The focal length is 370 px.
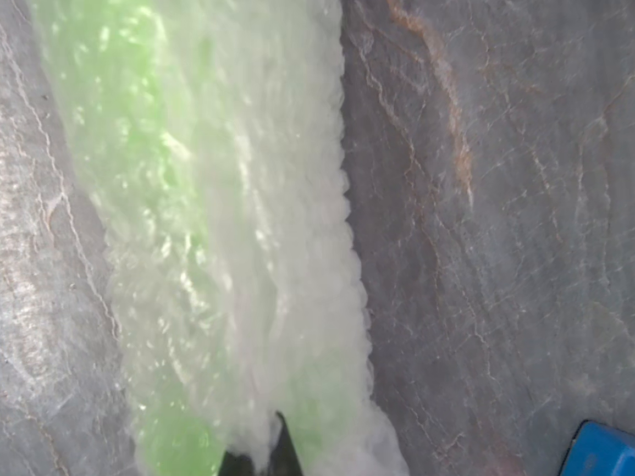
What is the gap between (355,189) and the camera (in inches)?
7.90

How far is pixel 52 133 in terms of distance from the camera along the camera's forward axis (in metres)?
0.141

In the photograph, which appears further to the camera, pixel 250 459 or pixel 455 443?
pixel 455 443

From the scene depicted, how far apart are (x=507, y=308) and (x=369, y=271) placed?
0.316 ft

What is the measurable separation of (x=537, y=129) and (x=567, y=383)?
0.153 metres

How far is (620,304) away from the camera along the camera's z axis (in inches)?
11.20

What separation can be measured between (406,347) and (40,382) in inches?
7.37

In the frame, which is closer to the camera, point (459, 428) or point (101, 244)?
point (101, 244)

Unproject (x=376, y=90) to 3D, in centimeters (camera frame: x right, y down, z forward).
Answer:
(2.9, -7.2, 19.9)

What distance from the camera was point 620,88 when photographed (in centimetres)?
26.4

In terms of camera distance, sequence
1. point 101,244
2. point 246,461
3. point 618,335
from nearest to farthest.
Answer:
point 246,461 < point 101,244 < point 618,335

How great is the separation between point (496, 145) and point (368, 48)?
3.68 inches

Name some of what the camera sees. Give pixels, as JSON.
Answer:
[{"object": "lime green wine glass", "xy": [123, 78]}]

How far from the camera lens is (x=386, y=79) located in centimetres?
20.1

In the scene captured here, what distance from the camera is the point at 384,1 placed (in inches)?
7.70

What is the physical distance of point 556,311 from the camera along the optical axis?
0.866ft

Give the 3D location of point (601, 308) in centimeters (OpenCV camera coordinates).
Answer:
(18.0, 4.2, 27.8)

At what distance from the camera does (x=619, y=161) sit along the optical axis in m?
0.270
